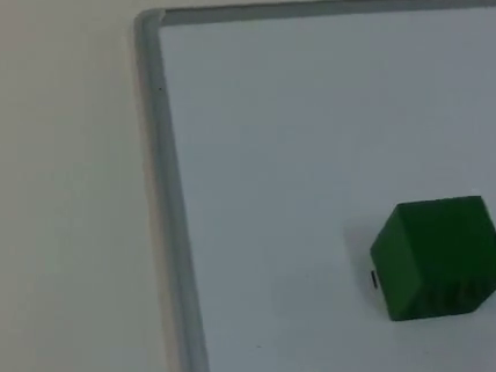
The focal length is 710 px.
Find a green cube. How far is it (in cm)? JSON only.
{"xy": [439, 259], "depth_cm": 36.8}
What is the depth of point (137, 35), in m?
0.515
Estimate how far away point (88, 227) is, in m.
0.434
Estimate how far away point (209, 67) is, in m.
0.501
